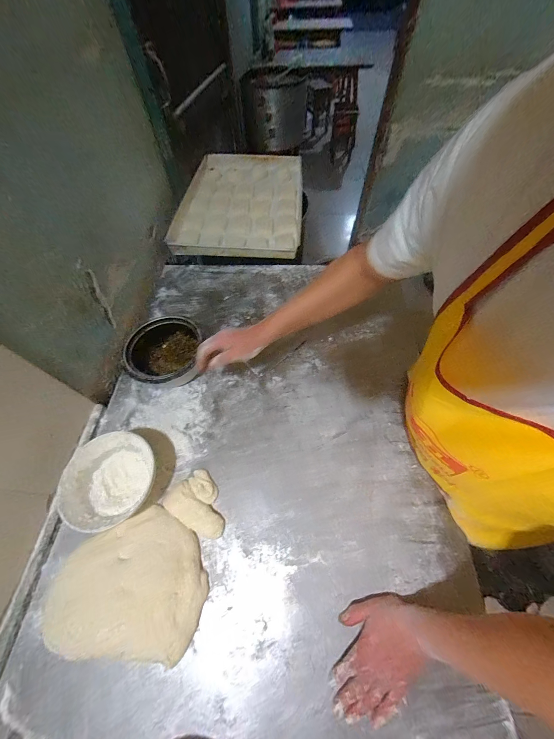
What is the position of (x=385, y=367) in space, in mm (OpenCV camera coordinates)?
(273, -4, 664)

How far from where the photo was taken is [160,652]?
400mm

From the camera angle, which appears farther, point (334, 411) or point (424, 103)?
point (424, 103)

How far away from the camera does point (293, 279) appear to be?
0.832 metres

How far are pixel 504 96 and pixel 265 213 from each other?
80.9cm

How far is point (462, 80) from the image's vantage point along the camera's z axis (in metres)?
1.240

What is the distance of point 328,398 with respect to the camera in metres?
0.630

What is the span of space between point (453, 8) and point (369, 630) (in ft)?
6.447

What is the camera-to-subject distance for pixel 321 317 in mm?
500

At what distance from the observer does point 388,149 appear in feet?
4.813

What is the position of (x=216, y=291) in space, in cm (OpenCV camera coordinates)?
(-18.9, -24.6, 82.7)

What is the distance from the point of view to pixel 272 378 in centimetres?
66.2

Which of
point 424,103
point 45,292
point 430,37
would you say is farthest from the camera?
point 424,103

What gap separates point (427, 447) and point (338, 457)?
0.648 feet

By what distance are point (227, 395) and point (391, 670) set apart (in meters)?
0.543

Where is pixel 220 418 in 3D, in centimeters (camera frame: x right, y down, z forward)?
(-13.3, 11.5, 61.5)

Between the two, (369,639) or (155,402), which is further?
(155,402)

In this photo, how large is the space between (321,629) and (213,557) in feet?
0.687

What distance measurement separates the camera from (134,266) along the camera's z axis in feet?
2.685

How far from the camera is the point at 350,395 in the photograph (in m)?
0.631

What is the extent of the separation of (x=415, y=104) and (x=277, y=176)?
0.929 metres

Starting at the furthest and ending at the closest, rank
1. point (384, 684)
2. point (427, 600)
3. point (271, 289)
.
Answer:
point (271, 289)
point (427, 600)
point (384, 684)
